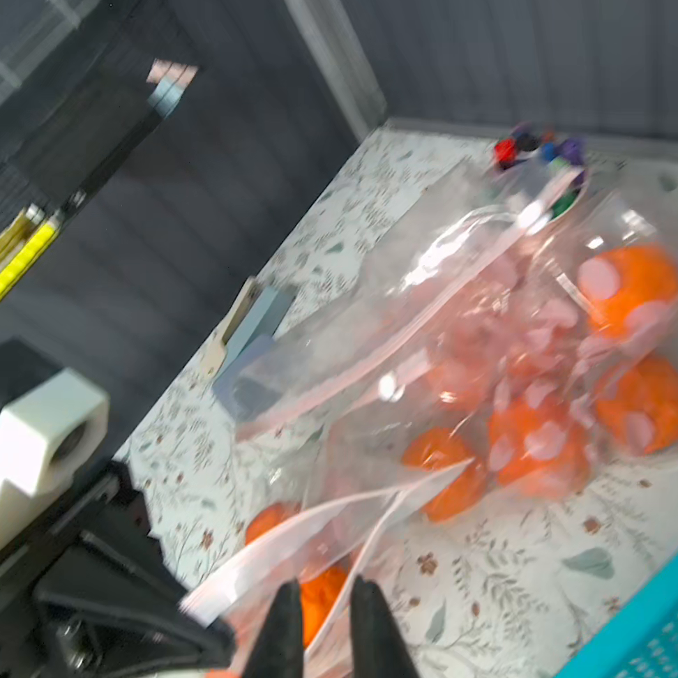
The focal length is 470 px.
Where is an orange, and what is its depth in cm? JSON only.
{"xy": [439, 449], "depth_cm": 38.1}
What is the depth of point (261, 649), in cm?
7.3
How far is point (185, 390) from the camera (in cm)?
67.7
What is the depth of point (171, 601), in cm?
19.6
